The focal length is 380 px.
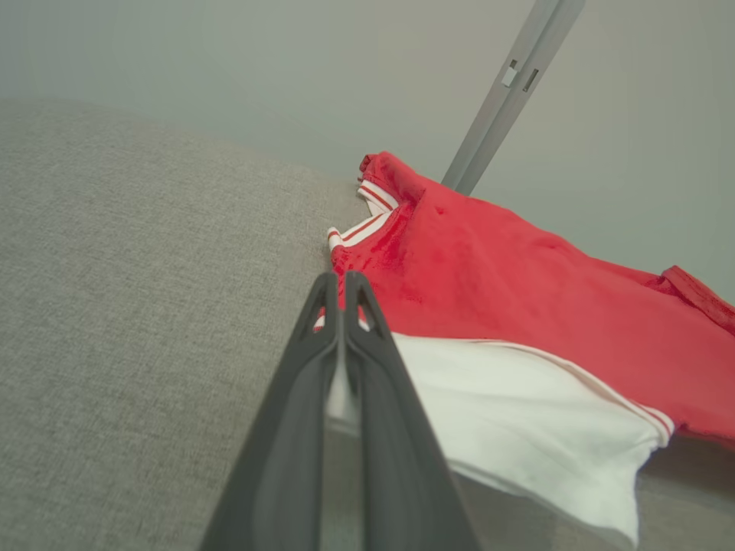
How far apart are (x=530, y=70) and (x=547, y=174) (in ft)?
0.609

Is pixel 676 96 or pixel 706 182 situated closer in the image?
pixel 676 96

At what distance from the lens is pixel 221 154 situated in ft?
1.079

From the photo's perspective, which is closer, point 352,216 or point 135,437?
point 135,437

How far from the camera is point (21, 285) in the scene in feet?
0.528

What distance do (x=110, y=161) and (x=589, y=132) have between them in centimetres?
69.8

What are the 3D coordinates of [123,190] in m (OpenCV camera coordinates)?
(-0.166, -0.059, 0.236)

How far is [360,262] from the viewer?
23.9 centimetres

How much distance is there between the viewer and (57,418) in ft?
0.424

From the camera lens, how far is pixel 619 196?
71.3cm

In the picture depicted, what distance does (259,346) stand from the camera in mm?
183

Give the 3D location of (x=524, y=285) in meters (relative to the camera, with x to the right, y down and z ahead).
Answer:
(0.106, 0.006, 0.266)

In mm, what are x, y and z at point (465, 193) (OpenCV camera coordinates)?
(183, -155, 712)

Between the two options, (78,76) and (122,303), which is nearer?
(122,303)

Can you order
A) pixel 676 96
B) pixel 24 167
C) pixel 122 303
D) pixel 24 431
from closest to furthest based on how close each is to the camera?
pixel 24 431, pixel 122 303, pixel 24 167, pixel 676 96

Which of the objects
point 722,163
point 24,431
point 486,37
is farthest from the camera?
point 722,163

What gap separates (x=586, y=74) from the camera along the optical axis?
58.8cm

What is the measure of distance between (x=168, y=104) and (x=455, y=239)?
1.936ft

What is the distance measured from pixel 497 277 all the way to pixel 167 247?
20.6 centimetres

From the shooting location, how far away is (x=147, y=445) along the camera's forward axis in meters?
0.135

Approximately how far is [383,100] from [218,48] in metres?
0.275

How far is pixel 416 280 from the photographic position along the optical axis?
0.232m

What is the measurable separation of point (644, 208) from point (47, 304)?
88.4 centimetres
